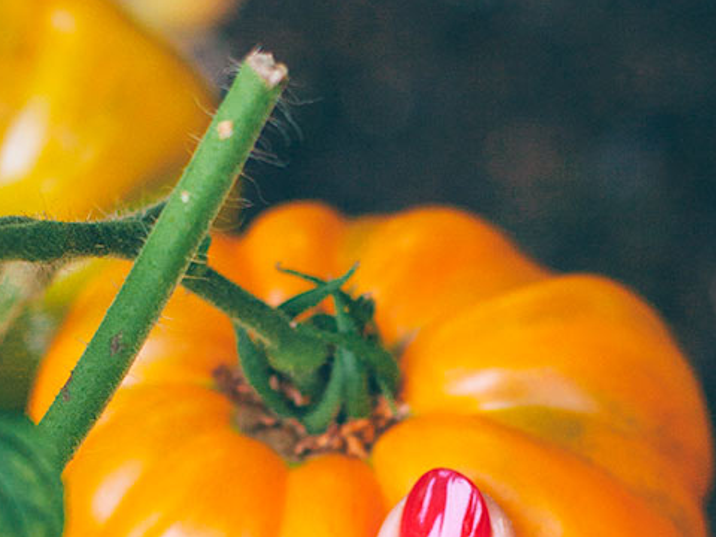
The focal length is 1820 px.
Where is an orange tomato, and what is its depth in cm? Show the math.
Location: (306, 512)
Edges: (70, 503), (709, 446)
Size in the image = sqrt((709 - 70)^2 + (503 - 446)^2) = 642 px
Actual size ≈ 11.7 cm
Depth = focal length * actual size / size in the image = 1820 * 11.7 / 642 = 33.2 cm
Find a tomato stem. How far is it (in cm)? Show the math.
Location: (164, 257)
Edges: (52, 454), (267, 54)
Size in the image = sqrt((267 - 52)^2 + (454 - 54)^2) = 454 px
Actual size ≈ 6.3 cm
Depth = focal length * actual size / size in the image = 1820 * 6.3 / 454 = 25.3 cm
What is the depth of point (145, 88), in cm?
37.0
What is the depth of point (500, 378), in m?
0.335
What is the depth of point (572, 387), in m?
0.335
